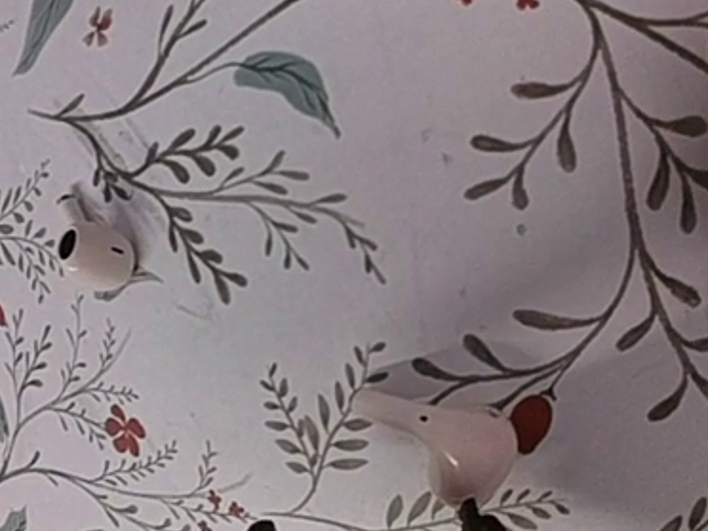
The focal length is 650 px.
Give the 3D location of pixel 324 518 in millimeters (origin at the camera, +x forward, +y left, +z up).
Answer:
(129, 6, -53)

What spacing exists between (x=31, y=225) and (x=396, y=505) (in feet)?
0.401

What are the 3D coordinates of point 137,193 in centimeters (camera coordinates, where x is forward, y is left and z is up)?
(14.4, 5.0, 1.6)

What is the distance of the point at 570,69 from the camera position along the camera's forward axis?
0.318 ft

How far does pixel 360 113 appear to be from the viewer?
11.6 centimetres

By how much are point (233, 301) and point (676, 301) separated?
86mm

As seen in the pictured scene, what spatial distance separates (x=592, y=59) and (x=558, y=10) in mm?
10

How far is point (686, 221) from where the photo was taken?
0.091 m

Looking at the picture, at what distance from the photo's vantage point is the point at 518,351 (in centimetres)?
10.6

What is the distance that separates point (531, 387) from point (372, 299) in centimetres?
3.3

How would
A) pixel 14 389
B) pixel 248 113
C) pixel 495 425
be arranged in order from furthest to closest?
1. pixel 14 389
2. pixel 248 113
3. pixel 495 425

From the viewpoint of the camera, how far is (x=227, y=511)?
14.2 cm

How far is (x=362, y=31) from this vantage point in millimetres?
114

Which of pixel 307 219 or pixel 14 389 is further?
pixel 14 389

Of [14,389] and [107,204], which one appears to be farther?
[14,389]

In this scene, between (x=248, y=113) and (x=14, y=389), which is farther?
(x=14, y=389)

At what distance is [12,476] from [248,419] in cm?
11.1

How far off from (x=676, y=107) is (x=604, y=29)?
1.7 cm

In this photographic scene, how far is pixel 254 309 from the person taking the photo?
13.1cm

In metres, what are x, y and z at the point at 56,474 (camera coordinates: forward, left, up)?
(0.174, 0.088, -0.064)

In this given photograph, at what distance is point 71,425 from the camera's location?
0.167m

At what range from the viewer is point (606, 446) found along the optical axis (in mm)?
100

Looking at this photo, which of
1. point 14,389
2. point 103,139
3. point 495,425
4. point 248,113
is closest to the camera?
point 495,425
